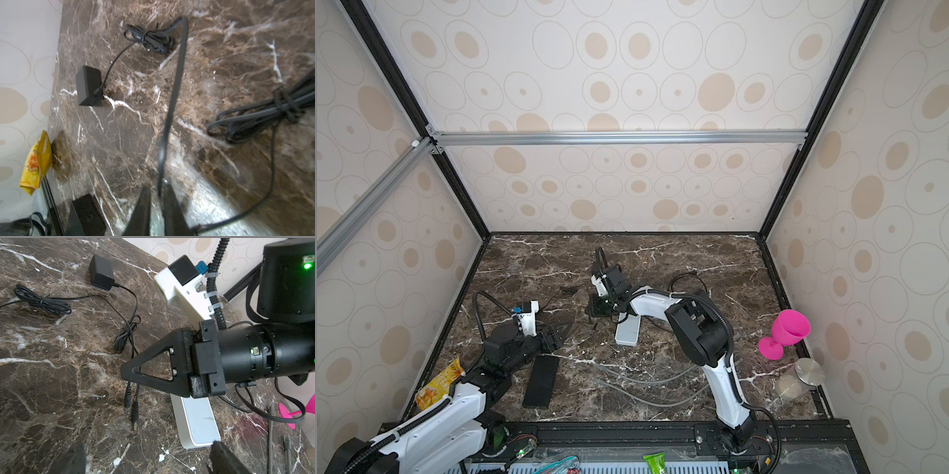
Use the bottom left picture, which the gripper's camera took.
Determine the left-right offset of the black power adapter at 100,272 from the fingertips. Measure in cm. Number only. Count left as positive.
7.5

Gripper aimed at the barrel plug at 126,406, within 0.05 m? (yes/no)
No.

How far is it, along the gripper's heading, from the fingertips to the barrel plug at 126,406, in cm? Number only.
11.8

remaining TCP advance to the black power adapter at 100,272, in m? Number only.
0.264

